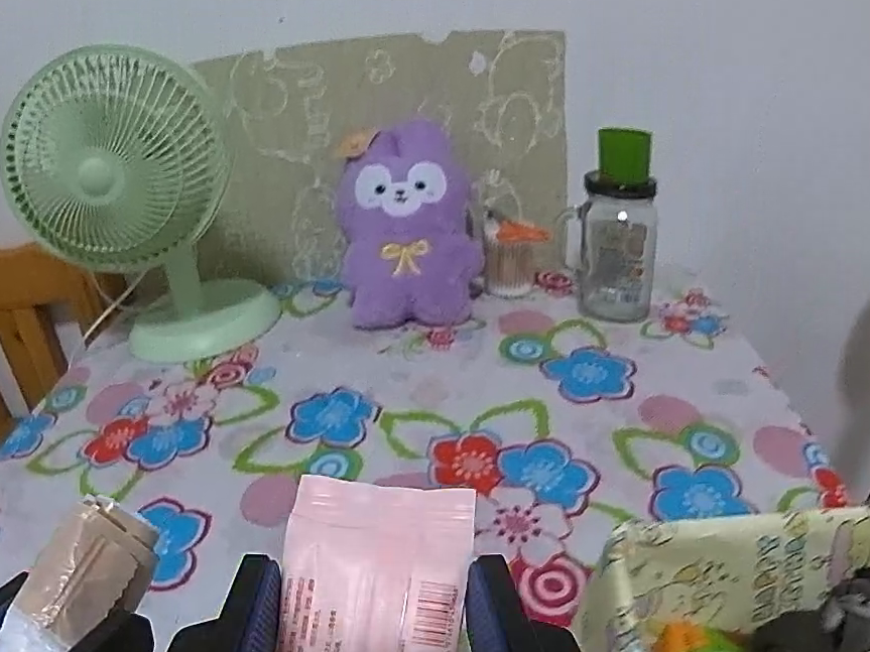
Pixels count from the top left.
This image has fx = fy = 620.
Seen from in front of a backlit sign showing this photo, does the green cap located at column 626, row 157 appear to the left or right of the green fan?
right
Would shifting the green fan a little to the left in the picture bring it closer to the purple plush toy there?
no
Which direction, right or left as seen by the camera, moves the green cap located at column 626, row 157 horizontally farther from the flat pink packet located at column 366, row 634?
right
Does reaching the green cap located at column 626, row 157 with the camera take a longer move than reaching the flat pink packet located at column 366, row 634?
yes
